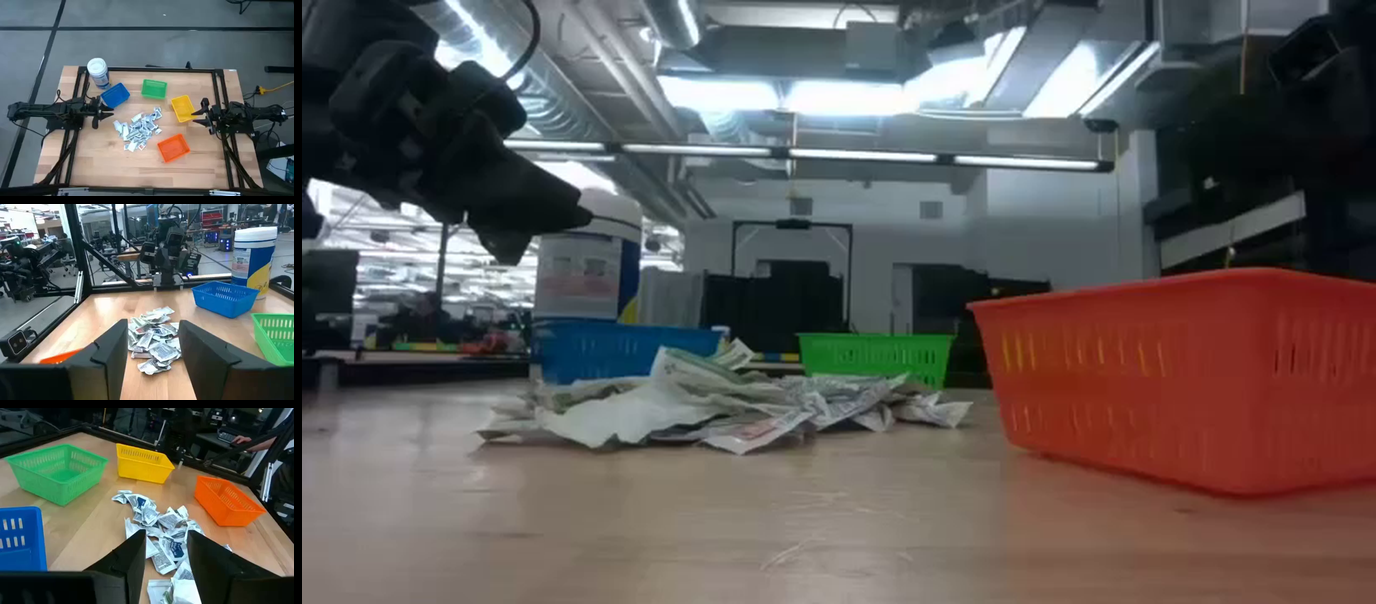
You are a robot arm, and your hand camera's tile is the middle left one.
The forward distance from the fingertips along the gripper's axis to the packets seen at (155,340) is 25 cm.
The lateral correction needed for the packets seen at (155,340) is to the right.
